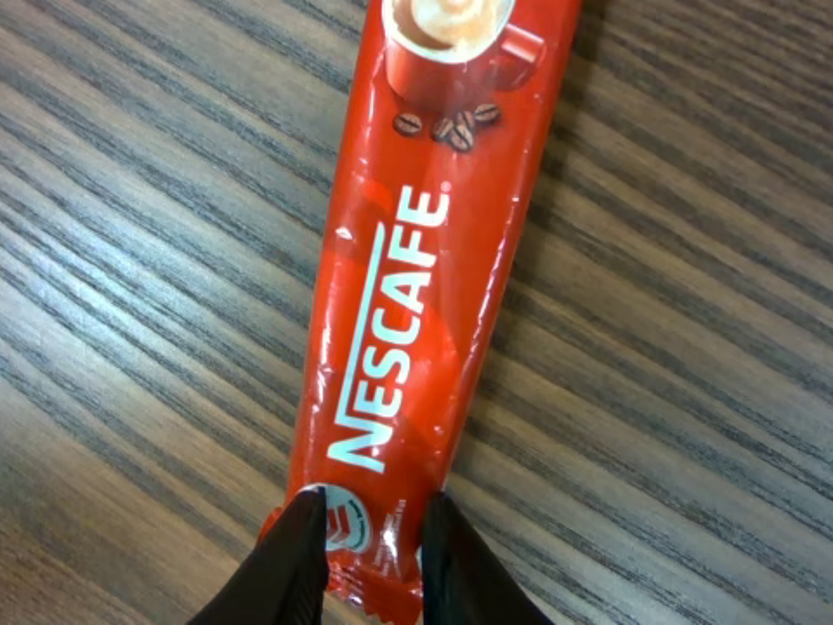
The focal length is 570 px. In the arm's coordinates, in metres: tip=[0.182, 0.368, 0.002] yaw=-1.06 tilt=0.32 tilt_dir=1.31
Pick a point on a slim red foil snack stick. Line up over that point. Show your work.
Slim red foil snack stick: pixel (460, 58)
Going straight down, the gripper lands at: (372, 517)
Gap right in the picture ≈ 0.012 m
Gap up in the picture ≈ 0.071 m
Picture right, in the arm's axes = (cos(yaw), sin(yaw)) = (cos(-1.06), sin(-1.06)) = (0.489, -0.872)
Picture up, in the arm's axes = (-sin(yaw), cos(yaw)) = (0.872, 0.489)
Move = gap right × picture right + gap up × picture up = 0.012 × (0.489, -0.872) + 0.071 × (0.872, 0.489) = (0.068, 0.024) m
New position = tip + move = (0.182, 0.368) + (0.068, 0.024) = (0.250, 0.392) m
Length of the move = √(0.068² + 0.024²) = 0.072 m
Lined up to begin with (within 0.02 m)? 0.072 ≥ 0.02, so no
